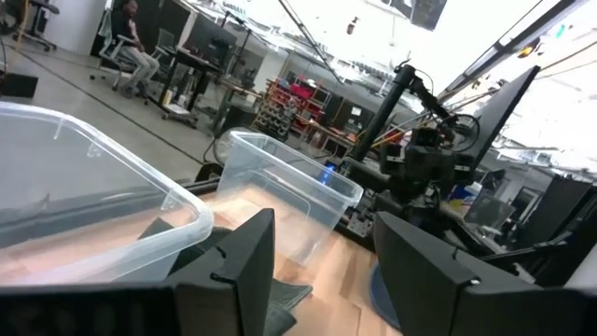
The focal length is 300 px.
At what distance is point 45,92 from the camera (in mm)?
2558

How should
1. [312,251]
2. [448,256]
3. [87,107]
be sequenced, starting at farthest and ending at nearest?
[87,107] → [312,251] → [448,256]

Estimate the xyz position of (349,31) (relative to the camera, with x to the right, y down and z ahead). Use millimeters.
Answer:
(769, -2221, 4793)

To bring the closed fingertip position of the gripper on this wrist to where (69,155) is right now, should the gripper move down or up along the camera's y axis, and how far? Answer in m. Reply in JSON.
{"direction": "up", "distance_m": 0.032}

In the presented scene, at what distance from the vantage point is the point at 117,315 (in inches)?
1.43

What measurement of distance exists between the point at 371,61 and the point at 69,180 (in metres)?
5.067

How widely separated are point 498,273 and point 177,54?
490.4 cm

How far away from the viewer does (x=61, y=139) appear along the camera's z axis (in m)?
0.250

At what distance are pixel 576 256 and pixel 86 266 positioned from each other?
36.10 inches

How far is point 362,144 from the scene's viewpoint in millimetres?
1123

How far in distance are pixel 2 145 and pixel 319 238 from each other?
0.383 metres

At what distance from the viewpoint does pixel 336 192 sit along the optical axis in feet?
1.483

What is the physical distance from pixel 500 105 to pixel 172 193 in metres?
1.122

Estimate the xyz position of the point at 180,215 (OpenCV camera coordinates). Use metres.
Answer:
(-0.090, 0.033, 0.224)

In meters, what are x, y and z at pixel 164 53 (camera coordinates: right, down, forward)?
(-2.000, -1.714, 4.395)

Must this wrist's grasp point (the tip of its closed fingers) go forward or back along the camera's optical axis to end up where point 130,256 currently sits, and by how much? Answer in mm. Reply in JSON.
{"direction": "forward", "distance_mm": 31}

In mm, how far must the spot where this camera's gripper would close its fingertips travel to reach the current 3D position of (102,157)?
227

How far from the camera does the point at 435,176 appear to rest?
23.50 inches

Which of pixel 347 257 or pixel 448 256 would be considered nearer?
pixel 448 256

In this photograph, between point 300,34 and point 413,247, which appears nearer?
point 413,247

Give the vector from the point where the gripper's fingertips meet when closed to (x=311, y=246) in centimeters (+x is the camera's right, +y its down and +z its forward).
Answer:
(0.6, 10.5, 38.2)

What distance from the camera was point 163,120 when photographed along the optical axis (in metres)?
3.279

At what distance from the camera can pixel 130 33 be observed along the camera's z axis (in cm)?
417.5

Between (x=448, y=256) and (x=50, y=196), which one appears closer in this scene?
(x=448, y=256)

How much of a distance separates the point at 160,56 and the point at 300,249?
4.758m

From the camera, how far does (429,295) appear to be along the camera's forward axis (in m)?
0.071

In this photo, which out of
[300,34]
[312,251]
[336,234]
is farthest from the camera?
[300,34]
